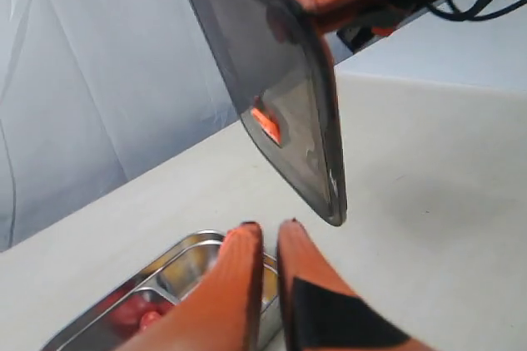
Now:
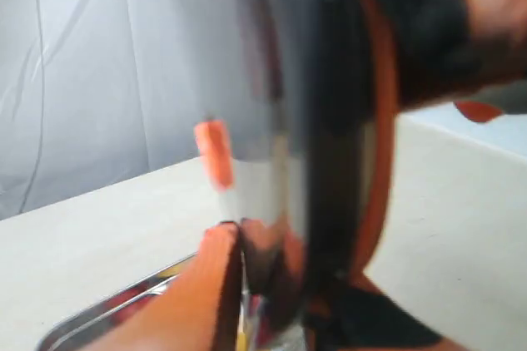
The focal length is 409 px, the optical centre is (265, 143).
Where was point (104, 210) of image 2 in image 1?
[87, 227]
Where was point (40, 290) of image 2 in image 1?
[37, 313]
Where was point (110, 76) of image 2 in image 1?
[65, 100]
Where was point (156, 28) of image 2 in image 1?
[98, 44]
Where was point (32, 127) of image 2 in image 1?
[0, 166]
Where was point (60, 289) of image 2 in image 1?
[56, 308]
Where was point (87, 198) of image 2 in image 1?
[70, 220]
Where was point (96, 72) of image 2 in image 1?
[51, 99]
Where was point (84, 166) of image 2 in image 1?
[62, 192]
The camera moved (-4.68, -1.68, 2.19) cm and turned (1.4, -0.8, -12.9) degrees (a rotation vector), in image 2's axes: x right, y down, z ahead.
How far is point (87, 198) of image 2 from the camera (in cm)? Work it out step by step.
Same point in image 1: (70, 220)
Lens distortion: small
Without the rotation = (70, 220) rotated by (-1.4, 0.8, 12.9) degrees = (63, 185)
Shift in x = 63 - 87 = -24 px
Pixels from centre = 63 - 265 = -202 px
Depth = (focal length * move right - pixels from centre * move ahead) / shift = (409 * (-4.68) - (-202) * 2.19) / (-24) = (-1914.12 - (-442.38)) / (-24) = -1471.74 / (-24) = 61.3 cm
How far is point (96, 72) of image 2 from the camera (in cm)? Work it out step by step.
Same point in image 1: (51, 99)
Lens distortion: small
Without the rotation = (51, 99) rotated by (-1.4, 0.8, 12.9) degrees = (73, 64)
Shift in x = 73 - 96 = -23 px
Pixels from centre = 73 - 265 = -192 px
Depth = (focal length * move right - pixels from centre * move ahead) / shift = (409 * (-4.68) - (-192) * 2.19) / (-23) = (-1914.12 - (-420.48)) / (-23) = -1493.64 / (-23) = 64.9 cm
